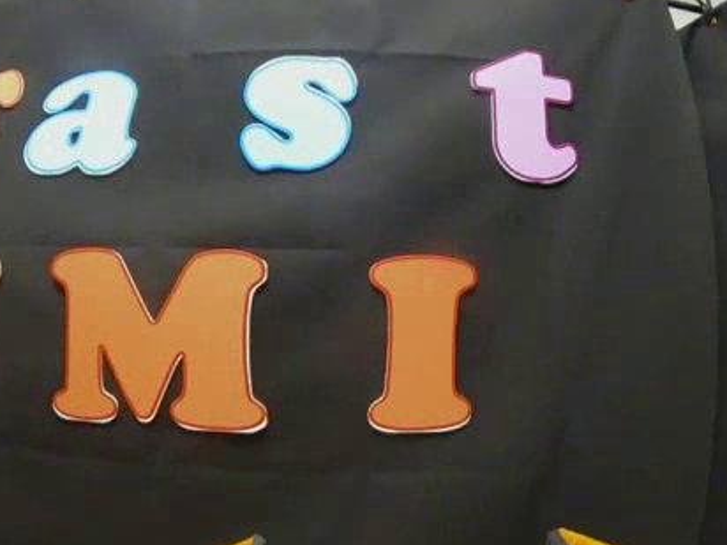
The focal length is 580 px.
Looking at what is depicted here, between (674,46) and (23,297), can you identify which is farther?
(674,46)

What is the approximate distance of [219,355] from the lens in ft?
2.642

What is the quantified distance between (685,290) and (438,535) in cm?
59.2

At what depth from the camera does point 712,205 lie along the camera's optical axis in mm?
901

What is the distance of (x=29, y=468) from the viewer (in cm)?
77.4

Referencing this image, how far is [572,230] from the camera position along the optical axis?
856mm

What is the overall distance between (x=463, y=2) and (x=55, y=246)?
0.833 metres

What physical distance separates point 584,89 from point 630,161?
0.543 feet

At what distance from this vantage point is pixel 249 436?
792 millimetres

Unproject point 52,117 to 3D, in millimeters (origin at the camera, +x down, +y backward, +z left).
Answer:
(-316, -863, 529)

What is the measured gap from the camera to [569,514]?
0.782 meters

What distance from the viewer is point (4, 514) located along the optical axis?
759 millimetres

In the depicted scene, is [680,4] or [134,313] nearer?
[134,313]

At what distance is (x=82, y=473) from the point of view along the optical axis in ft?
2.548

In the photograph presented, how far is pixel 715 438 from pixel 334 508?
2.127ft

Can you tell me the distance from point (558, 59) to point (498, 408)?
26.76 inches

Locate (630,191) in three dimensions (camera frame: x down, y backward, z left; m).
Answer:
(-0.161, -0.873, -0.433)

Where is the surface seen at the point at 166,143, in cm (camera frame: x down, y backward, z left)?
(-23.6, -86.1, 30.7)

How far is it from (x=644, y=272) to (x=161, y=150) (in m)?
0.789

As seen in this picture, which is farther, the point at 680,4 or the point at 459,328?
the point at 680,4

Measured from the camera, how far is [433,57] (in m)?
0.905
